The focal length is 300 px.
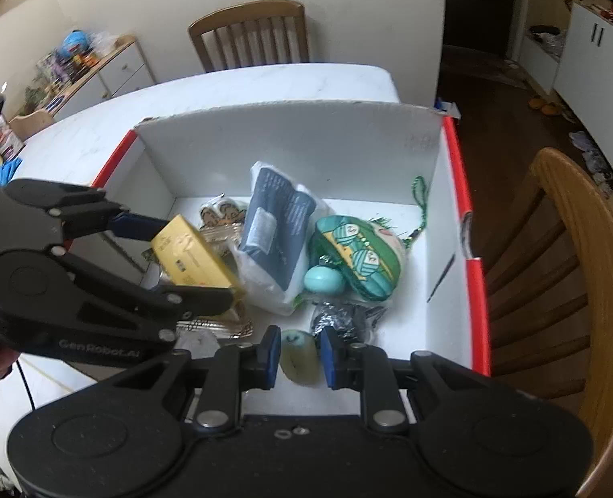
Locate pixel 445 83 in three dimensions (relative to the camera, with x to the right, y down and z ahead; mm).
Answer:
(989, -1186, 1733)

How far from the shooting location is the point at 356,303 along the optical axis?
212 millimetres

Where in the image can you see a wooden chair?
[570, 270]

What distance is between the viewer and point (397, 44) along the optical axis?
95.9cm

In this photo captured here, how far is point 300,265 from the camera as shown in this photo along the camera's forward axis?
0.226 m

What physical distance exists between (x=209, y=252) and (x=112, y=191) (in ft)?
0.412

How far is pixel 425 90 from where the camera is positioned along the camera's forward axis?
1.119 metres

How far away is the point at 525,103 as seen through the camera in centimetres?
159.9

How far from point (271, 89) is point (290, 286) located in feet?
1.192

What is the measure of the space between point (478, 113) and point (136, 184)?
195.8 cm

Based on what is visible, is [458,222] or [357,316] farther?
[357,316]

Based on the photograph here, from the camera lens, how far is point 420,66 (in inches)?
40.33

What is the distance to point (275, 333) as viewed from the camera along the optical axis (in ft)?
0.391

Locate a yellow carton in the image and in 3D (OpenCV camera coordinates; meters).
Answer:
[192,256], at (-0.075, 0.004, 0.187)

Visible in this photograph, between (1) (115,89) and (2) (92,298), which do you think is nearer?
(2) (92,298)

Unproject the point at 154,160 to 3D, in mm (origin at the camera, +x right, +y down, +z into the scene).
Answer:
(-156, -93, 274)

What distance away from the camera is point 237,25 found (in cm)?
90.8

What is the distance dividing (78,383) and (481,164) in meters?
1.656

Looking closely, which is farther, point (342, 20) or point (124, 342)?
point (342, 20)
